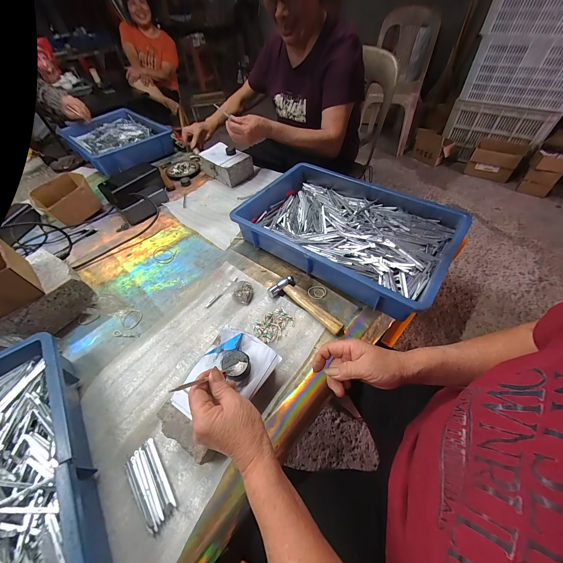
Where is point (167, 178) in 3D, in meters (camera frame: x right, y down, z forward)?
(-0.355, -0.321, 0.750)

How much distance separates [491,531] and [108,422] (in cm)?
42.9

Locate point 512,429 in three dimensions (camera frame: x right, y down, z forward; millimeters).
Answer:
(183, 118, 191)

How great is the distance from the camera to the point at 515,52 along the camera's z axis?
1.071m

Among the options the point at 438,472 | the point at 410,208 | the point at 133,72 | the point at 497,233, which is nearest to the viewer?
the point at 438,472

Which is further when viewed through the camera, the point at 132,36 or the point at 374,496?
the point at 132,36

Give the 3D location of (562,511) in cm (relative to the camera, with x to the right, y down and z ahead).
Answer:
(16.7, 13.7, 14.4)

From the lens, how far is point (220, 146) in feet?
2.429

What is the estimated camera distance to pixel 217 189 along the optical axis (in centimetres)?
72.6

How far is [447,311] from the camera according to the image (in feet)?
3.227

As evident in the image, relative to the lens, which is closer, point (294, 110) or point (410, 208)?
point (410, 208)

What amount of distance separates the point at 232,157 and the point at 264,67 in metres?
0.364

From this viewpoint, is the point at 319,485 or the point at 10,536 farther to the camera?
the point at 319,485

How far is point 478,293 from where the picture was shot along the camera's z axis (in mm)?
1016

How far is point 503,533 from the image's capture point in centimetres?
15.8

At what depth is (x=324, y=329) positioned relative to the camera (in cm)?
43.3

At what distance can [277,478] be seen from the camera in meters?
0.241

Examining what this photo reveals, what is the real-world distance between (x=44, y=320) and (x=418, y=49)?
6.643ft

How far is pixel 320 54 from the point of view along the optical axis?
2.122ft

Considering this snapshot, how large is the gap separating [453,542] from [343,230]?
46.7 centimetres

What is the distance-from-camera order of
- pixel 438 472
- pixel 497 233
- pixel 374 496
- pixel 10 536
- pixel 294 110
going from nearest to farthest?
pixel 438 472
pixel 10 536
pixel 374 496
pixel 294 110
pixel 497 233

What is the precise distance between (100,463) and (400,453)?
1.300ft

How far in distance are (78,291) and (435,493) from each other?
596 millimetres
